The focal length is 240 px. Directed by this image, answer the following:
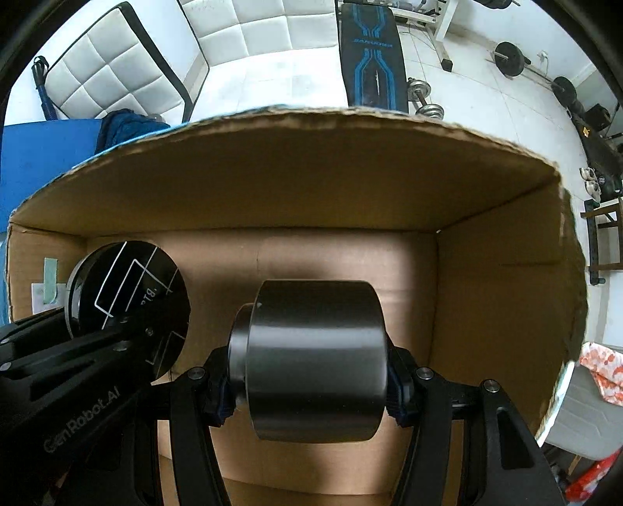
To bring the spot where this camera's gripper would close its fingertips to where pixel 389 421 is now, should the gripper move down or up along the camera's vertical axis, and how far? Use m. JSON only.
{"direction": "down", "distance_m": 0.082}

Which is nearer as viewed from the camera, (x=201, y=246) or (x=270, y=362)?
(x=270, y=362)

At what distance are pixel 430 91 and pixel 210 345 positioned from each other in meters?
1.278

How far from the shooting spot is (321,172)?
78 mm

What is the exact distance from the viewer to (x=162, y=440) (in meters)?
0.162

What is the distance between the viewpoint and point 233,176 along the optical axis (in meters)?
0.081

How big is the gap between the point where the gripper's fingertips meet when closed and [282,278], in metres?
0.044

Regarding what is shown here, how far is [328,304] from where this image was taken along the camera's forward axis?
80 millimetres

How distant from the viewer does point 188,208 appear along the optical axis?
11.4cm

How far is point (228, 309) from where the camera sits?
0.160 meters

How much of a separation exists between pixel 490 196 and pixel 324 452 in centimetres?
20.5

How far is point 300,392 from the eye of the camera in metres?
0.065

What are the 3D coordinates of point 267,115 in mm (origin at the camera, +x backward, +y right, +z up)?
(-49, -10, 36)

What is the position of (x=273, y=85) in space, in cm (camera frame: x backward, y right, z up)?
(-49.8, -9.5, 47.8)

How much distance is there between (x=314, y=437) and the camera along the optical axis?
7.1cm

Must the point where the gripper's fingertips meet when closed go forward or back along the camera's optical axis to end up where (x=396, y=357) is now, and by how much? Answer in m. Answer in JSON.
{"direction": "back", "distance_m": 0.049}

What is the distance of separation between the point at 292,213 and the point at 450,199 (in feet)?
0.260

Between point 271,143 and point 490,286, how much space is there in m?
0.107

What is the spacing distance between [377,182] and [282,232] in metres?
0.087

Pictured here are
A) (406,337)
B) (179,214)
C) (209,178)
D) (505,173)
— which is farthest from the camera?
(406,337)

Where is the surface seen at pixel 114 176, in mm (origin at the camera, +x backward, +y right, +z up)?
(-67, -78, 36)

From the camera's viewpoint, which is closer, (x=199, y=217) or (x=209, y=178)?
(x=209, y=178)

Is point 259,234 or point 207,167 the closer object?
point 207,167

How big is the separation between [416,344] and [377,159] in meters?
0.130

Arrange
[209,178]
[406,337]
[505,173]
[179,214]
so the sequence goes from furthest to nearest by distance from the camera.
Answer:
[406,337], [179,214], [209,178], [505,173]

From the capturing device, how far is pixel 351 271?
0.500 ft

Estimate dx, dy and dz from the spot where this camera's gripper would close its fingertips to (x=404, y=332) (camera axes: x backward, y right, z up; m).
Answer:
(-0.018, 0.063, -0.009)
